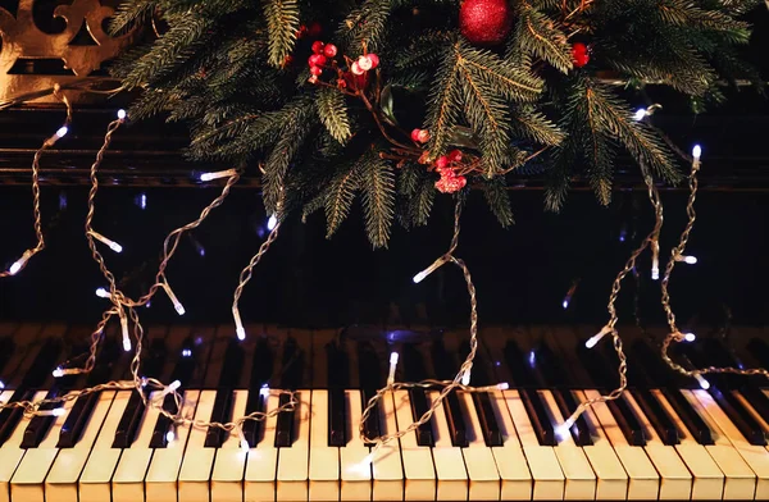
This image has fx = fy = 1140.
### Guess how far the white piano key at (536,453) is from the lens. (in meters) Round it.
Approximately 0.91 m.

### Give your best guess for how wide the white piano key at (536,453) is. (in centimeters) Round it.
2 cm, roughly.

